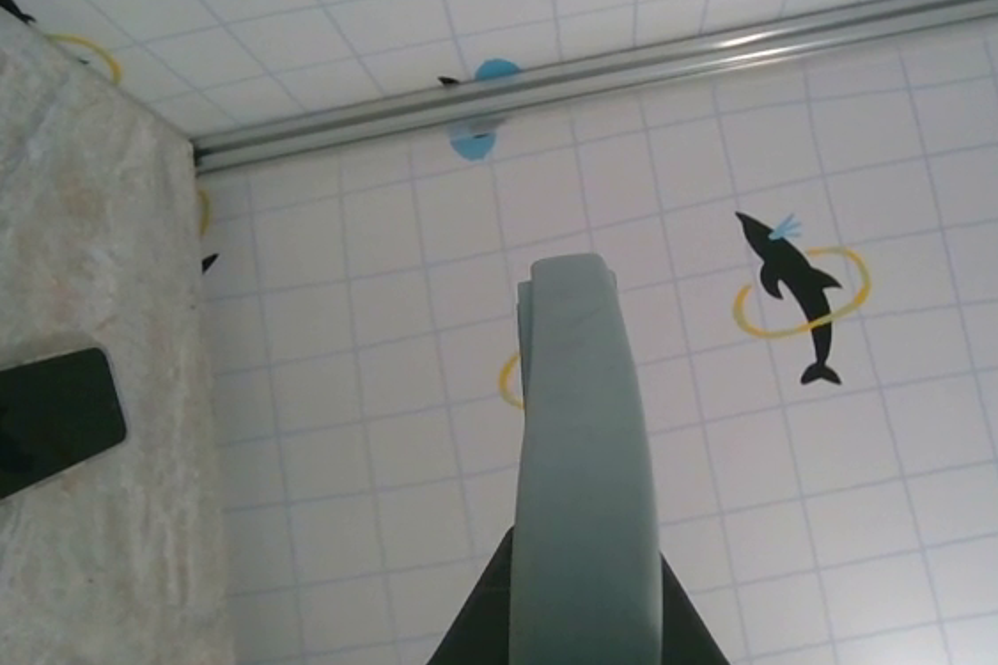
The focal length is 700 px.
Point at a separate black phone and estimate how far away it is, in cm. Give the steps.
Location: (61, 410)
Endpoints: (36, 363), (65, 469)
Size in pixels = √((65 - 36)² + (469 - 363)²) = 110 px
True size ≈ 6.8 cm
Distance from the camera = focal length × true size / size in pixels = 700 × 6.8 / 110 = 43.3 cm
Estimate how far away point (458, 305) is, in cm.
69.8
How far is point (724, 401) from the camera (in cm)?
66.9
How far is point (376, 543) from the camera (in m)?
0.667
